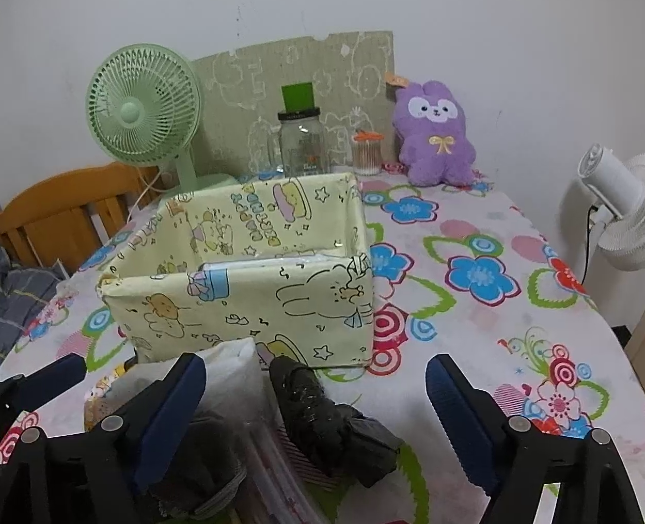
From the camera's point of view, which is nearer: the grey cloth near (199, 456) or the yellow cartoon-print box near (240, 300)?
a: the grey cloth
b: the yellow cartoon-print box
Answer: a
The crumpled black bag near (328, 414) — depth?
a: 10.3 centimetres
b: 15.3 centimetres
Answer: b
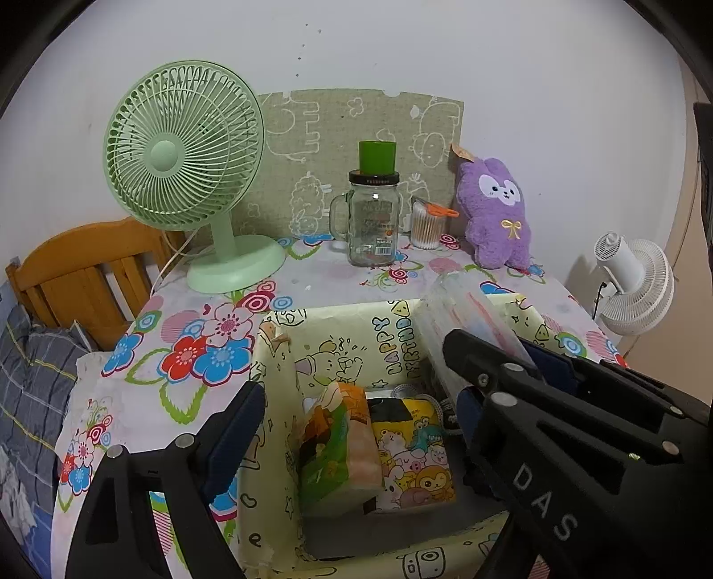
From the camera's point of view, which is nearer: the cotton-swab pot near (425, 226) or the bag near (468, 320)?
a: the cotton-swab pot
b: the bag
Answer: b
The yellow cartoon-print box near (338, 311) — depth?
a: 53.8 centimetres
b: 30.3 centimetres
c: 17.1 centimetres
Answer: c
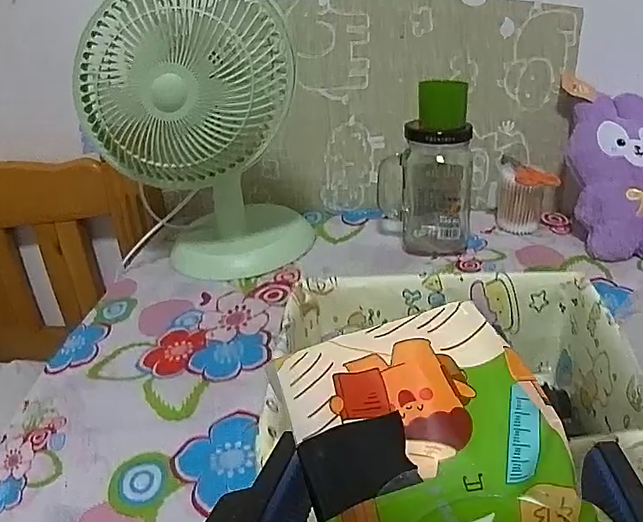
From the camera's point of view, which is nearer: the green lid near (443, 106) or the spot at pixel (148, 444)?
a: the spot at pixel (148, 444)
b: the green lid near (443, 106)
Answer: a
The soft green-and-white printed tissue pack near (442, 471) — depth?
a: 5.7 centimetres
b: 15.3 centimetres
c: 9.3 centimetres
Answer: c
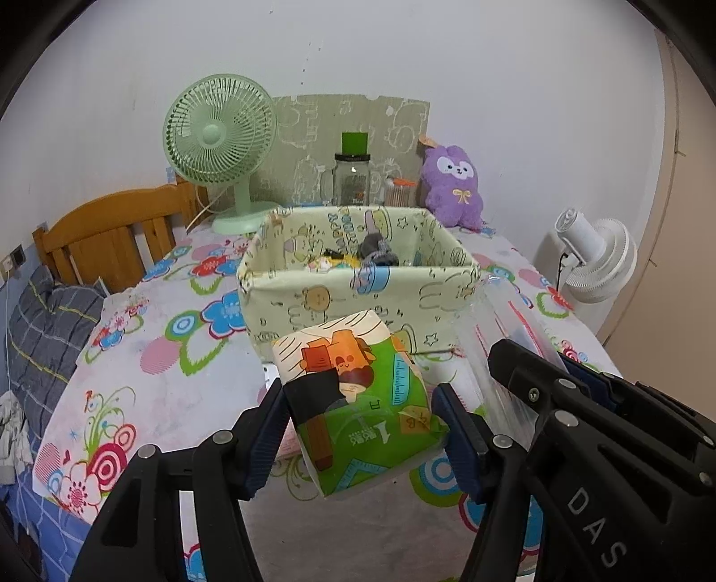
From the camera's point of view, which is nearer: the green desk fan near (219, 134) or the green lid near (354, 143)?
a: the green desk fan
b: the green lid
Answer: a
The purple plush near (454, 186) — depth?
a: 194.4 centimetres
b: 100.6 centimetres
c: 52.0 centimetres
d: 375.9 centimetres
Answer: c
